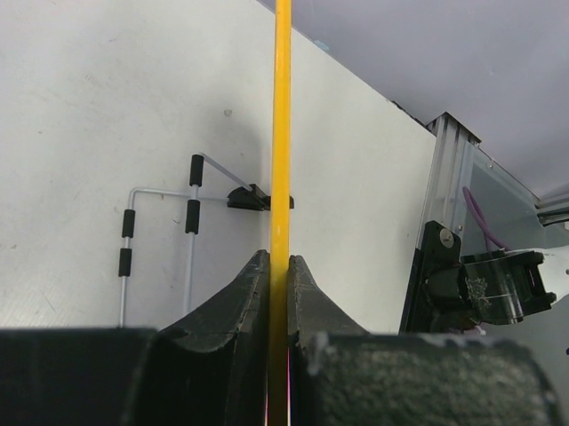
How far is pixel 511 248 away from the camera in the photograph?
66.4 centimetres

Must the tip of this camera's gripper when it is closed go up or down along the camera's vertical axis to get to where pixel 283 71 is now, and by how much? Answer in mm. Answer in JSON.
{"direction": "up", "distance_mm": 72}

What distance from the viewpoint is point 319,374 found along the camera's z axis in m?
0.031

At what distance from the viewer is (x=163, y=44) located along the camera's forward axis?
43.7cm

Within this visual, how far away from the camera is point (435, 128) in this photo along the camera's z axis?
25.90 inches

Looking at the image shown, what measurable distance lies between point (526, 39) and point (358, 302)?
1.369ft

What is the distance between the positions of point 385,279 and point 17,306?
0.402m

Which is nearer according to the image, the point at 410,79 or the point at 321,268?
the point at 321,268

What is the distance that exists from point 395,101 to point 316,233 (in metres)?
0.327

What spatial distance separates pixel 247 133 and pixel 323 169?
0.110 metres

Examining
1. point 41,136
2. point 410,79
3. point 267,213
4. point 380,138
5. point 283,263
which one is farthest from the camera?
point 410,79

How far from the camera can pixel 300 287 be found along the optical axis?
4.05 inches

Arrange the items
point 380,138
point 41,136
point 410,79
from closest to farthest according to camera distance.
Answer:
point 41,136
point 380,138
point 410,79

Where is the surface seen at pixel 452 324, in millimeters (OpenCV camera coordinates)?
(236, 156, 528)

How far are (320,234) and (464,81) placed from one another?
0.355 metres

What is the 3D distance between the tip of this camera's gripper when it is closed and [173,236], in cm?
26.5

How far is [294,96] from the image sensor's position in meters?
0.511

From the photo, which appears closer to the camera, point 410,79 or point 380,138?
point 380,138

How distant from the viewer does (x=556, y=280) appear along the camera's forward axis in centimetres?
41.7

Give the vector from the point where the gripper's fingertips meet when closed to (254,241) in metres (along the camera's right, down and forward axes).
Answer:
(-0.031, 0.014, 0.281)

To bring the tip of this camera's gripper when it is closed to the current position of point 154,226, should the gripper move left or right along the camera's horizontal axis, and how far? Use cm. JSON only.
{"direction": "left", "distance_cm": 12.7}

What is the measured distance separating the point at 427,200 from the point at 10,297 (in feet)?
1.733

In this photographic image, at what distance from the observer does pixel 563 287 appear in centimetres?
41.7

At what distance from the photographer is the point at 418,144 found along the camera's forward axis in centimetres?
61.1

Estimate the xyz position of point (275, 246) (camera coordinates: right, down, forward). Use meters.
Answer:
(-0.003, 0.011, 0.129)

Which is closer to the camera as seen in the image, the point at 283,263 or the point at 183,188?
the point at 283,263

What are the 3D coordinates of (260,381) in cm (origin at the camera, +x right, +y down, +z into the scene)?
(-0.6, 4.1, 9.3)
